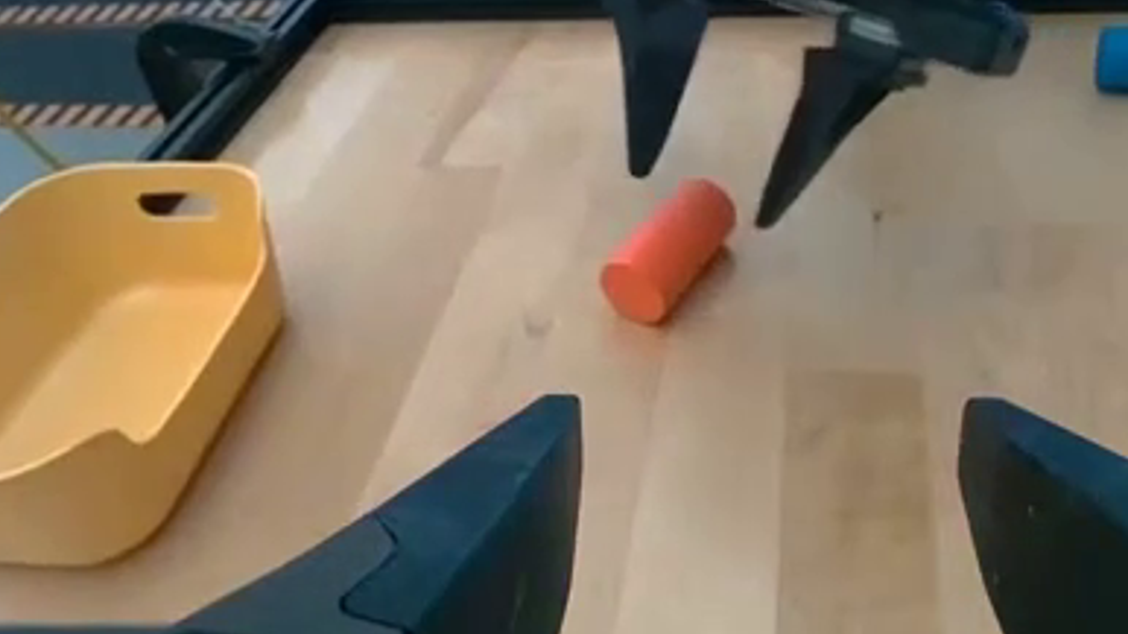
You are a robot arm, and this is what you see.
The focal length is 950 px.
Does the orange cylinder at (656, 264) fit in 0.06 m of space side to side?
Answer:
yes
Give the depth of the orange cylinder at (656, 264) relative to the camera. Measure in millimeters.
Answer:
approx. 357 mm
